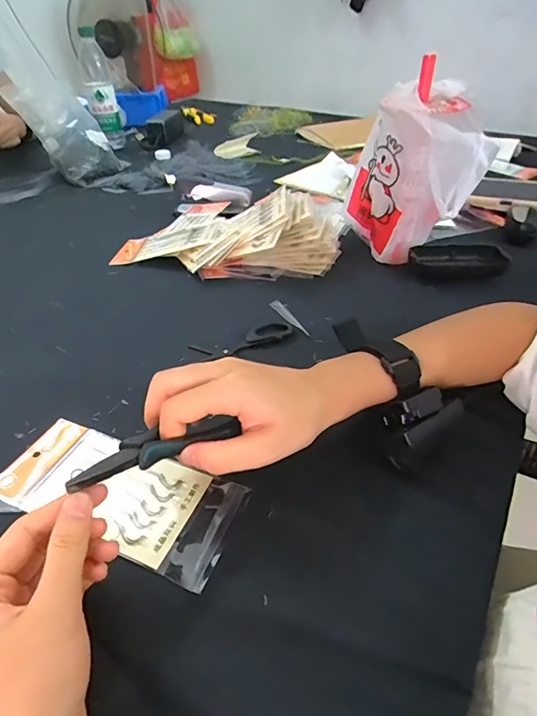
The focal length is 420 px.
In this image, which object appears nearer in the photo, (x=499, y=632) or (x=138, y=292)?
(x=499, y=632)

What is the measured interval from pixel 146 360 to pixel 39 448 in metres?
0.121

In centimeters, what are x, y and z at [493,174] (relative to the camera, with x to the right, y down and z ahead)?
(43.4, -35.4, 80.4)

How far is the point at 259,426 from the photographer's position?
0.255 metres

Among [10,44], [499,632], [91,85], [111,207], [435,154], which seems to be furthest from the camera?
[10,44]

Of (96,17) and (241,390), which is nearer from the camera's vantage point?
(241,390)

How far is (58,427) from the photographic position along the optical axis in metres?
0.338

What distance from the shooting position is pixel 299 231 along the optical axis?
0.507 metres

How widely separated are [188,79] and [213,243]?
85.85 inches

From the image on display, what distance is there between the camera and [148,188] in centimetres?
75.4

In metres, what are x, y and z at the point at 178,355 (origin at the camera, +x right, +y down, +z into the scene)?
(-0.088, -0.003, 0.407)

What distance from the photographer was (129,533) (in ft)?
0.877

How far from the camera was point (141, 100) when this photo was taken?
1087mm

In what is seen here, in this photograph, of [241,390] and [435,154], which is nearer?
[241,390]

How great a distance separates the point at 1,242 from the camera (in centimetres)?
61.6

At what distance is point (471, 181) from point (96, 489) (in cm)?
46.4

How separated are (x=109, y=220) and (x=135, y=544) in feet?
1.760

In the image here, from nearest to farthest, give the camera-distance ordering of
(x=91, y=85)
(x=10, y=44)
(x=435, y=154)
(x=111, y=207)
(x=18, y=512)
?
(x=18, y=512) → (x=435, y=154) → (x=111, y=207) → (x=91, y=85) → (x=10, y=44)

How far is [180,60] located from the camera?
211.5cm

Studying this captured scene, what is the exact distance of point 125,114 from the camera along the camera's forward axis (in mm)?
1049

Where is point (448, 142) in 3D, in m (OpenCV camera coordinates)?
(0.177, -0.212, 0.410)

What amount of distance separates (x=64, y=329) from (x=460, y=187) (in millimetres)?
453

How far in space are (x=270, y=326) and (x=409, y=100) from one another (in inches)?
10.36
